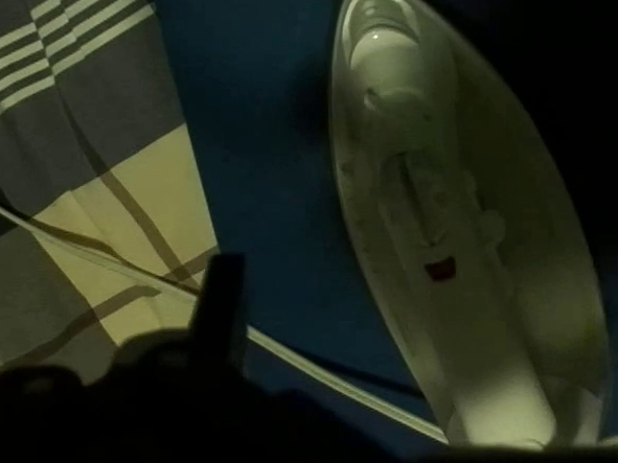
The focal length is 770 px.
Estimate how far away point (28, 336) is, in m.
0.514
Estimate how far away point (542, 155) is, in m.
0.360
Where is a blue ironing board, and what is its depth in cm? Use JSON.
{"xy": [264, 75], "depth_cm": 41.3}
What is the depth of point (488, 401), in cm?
30.3
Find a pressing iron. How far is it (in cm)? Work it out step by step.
Pixel: (546, 221)
Edge pixels: (358, 259), (561, 178)
Span in pixels = sqrt((561 - 358)^2 + (259 - 178)^2) = 219 px
Real span ≈ 10.6 cm
Depth = focal length * real span / span in pixels = 770 * 10.6 / 219 = 37.3 cm
